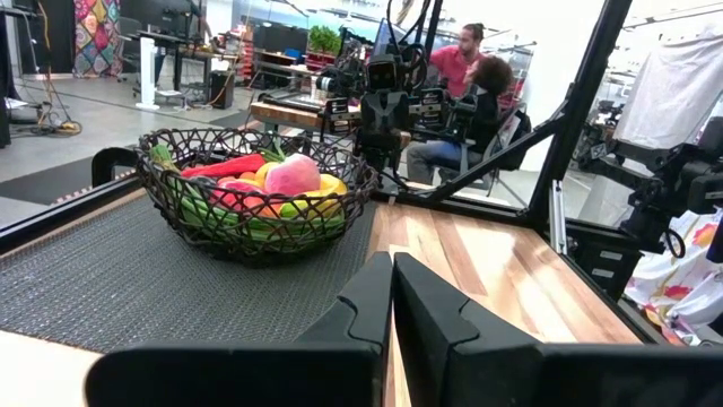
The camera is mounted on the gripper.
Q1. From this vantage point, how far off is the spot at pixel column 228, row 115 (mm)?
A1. 5168 millimeters

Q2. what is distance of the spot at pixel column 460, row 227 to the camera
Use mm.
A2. 692 millimeters

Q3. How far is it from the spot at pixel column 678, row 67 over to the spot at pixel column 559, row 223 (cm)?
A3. 271.7 centimeters

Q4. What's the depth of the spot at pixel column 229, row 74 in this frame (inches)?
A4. 215.5 inches

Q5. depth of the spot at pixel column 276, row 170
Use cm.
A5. 47.7 centimeters

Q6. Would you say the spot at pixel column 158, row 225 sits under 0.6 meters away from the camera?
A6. yes

